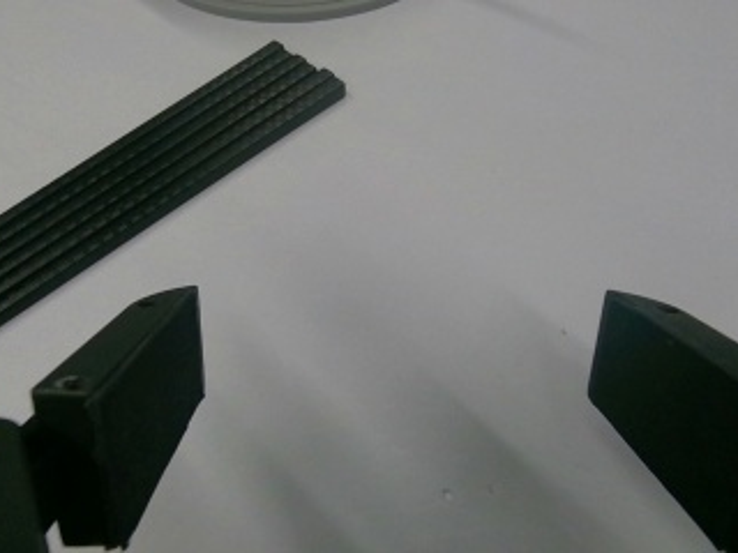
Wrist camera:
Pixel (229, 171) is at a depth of 6.6 in.
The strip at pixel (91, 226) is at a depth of 5.9 in.
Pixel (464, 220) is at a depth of 6.2 in.
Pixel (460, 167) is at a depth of 6.7 in.
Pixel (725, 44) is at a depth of 8.2 in.
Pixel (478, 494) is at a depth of 4.6 in.
